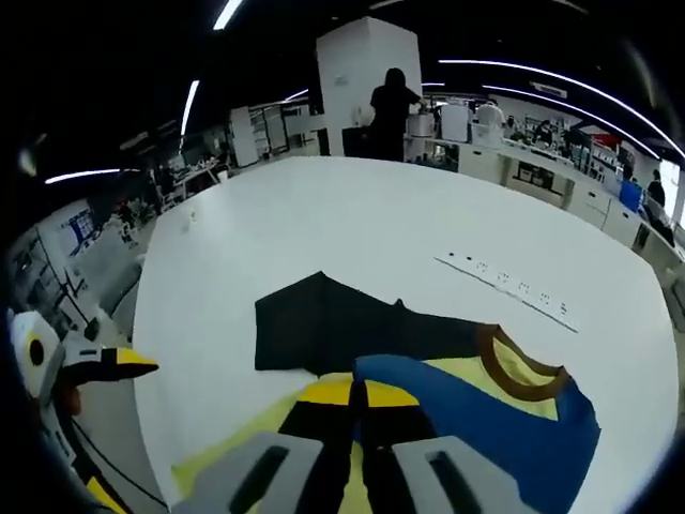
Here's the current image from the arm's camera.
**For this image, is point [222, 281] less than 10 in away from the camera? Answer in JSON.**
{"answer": false}

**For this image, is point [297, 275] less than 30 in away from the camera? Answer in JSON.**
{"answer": true}

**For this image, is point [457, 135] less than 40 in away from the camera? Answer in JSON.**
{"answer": false}

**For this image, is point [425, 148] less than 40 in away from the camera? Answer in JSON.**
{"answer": false}

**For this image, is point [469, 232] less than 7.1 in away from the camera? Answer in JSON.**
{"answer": false}

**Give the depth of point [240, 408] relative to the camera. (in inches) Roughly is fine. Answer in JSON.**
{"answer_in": 8}

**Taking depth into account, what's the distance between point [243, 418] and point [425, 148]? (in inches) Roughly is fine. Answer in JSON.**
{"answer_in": 114}

